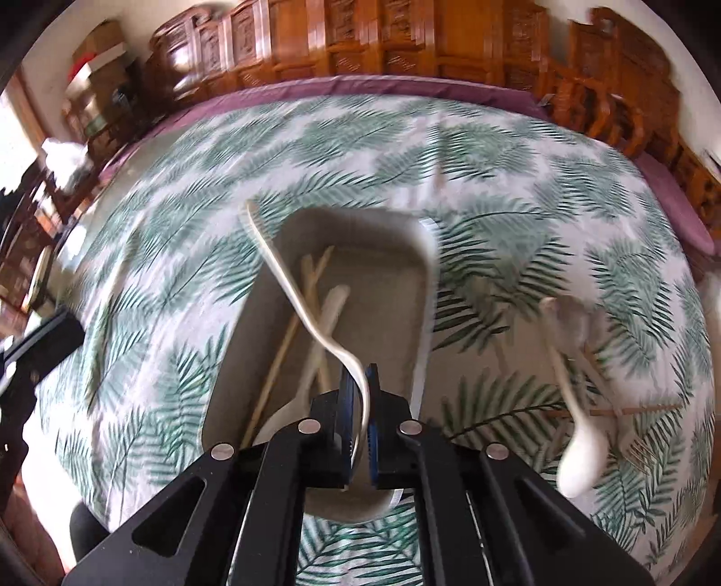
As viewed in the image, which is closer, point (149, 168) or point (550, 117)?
point (149, 168)

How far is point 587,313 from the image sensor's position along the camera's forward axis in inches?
7.89

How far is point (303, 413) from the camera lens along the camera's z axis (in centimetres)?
18.4

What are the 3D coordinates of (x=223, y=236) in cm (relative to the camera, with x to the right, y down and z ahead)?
(-15.8, -8.0, 29.2)

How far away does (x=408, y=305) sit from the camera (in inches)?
8.81

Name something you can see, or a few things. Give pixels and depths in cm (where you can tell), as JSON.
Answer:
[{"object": "chopstick", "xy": [631, 410]}, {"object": "long white spoon", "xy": [293, 289]}, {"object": "grey tray", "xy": [383, 280], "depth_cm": 23.7}, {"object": "fork", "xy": [631, 446]}]

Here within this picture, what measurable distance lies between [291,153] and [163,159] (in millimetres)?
372

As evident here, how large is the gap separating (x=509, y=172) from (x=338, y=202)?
233mm

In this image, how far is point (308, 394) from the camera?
196 mm

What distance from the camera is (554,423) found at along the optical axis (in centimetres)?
16.5

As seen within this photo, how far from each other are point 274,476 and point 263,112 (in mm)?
651

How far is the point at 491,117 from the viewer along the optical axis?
0.387 metres

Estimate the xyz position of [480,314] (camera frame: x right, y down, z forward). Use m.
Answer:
(0.101, 0.008, 0.216)

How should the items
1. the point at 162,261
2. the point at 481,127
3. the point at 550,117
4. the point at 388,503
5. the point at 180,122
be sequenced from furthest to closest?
the point at 180,122, the point at 550,117, the point at 481,127, the point at 162,261, the point at 388,503

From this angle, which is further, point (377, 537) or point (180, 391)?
point (180, 391)

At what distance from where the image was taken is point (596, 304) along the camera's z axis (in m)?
0.205

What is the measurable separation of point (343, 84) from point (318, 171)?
2.570 ft

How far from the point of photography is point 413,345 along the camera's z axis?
20.9cm
